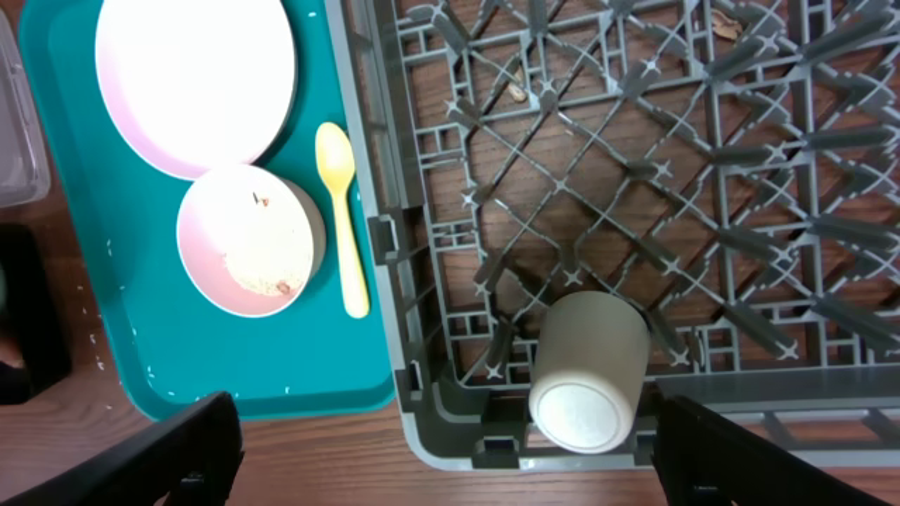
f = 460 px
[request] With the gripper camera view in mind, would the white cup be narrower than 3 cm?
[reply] No.
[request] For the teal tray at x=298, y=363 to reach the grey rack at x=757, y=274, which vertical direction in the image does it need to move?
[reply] Up.
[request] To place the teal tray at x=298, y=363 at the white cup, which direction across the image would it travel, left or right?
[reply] Right.
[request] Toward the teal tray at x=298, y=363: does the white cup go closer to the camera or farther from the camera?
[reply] Farther.
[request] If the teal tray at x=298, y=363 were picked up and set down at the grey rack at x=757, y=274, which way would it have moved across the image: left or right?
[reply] Right.
